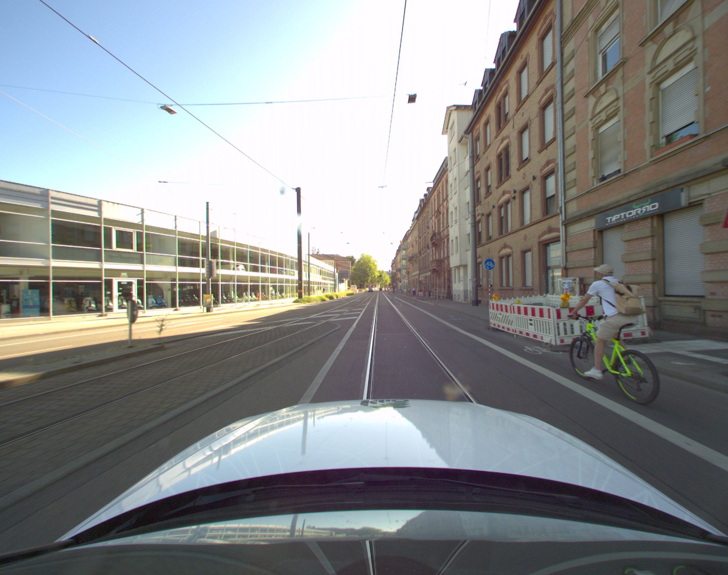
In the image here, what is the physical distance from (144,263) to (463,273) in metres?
25.2

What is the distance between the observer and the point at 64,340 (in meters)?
10.7

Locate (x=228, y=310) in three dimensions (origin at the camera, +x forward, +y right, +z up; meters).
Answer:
(22.48, -9.84, -1.68)

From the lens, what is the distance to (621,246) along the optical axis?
378 inches

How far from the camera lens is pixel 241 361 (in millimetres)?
6223

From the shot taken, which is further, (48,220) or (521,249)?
(48,220)

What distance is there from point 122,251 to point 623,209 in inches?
1041

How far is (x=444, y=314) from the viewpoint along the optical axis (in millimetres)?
16189

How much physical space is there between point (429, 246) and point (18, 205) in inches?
1602

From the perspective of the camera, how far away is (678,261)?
7666 millimetres

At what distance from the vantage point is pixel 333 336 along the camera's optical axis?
916 centimetres

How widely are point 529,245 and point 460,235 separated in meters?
11.4

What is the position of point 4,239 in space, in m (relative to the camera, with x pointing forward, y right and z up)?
(17.31, -19.36, 2.59)

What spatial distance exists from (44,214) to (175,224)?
6.80 metres

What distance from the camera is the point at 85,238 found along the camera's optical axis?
2387 cm

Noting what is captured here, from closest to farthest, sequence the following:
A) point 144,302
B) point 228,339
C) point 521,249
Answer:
1. point 228,339
2. point 521,249
3. point 144,302

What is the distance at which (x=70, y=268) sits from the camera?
61.3 ft

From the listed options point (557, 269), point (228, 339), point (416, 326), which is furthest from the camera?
point (557, 269)

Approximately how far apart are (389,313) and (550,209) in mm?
9546

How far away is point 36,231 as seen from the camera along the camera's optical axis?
1748cm

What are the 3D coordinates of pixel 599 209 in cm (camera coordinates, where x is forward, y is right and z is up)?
(998, 829, 268)

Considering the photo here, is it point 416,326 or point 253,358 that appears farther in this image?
point 416,326
